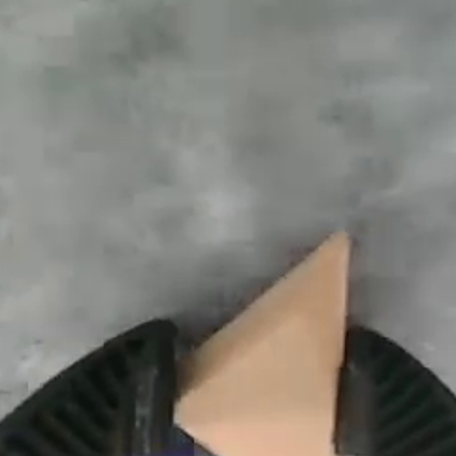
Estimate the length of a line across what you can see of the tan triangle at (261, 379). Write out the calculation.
True size ≈ 2.2 cm
Opposite edges: (179, 375), (337, 384)
Apparent size = √((337 - 179)² + (384 - 375)²) = 158 px
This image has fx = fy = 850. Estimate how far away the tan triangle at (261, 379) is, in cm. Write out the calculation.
Distance from the camera = focal length · true size / apparent size = 850 · 2.2 / 158 = 11.8 cm
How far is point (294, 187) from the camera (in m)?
0.11
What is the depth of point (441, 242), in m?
0.12
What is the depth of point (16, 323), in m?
0.12
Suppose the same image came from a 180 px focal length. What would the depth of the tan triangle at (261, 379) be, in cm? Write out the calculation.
Distance from the camera = focal length · true size / apparent size = 180 · 2.2 / 158 = 2.5 cm
